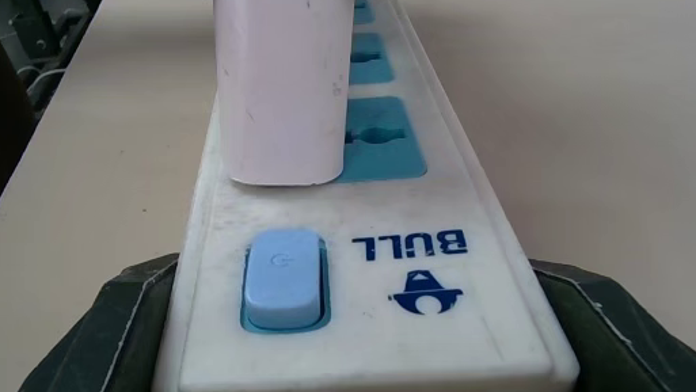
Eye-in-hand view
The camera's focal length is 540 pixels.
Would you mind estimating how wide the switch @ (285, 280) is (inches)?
0.4 in
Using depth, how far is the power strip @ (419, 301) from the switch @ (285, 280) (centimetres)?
1.9 cm
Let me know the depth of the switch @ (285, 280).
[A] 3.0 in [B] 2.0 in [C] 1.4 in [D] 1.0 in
[A] 3.0 in
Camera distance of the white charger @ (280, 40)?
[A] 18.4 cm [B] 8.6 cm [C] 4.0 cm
[B] 8.6 cm
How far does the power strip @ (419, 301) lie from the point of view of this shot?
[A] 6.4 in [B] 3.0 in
[B] 3.0 in
